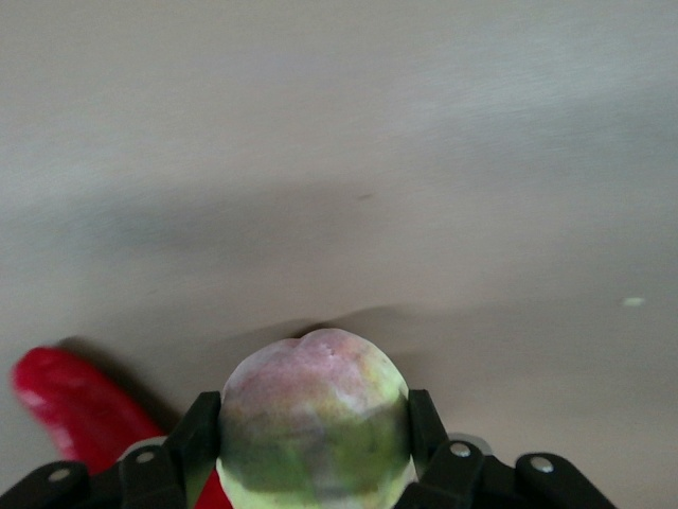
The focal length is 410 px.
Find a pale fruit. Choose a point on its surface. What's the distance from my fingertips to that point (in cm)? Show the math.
Where the fingertips would meet: pixel (314, 405), depth: about 16.4 cm
Pale fruit: pixel (314, 418), depth: about 12.8 cm
Forward = object depth - fingertip depth = 12.8 - 16.4 = -3.6 cm
Right of the fingertips: about 0.2 cm
Down from the fingertips: about -0.9 cm
Distance = sqrt(forward^2 + right^2 + down^2) = sqrt((-3.6)^2 + 0.2^2 + (-0.9)^2) = 3.7 cm
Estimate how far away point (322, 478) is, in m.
0.124
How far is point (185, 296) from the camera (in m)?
0.185
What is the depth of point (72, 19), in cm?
16.0
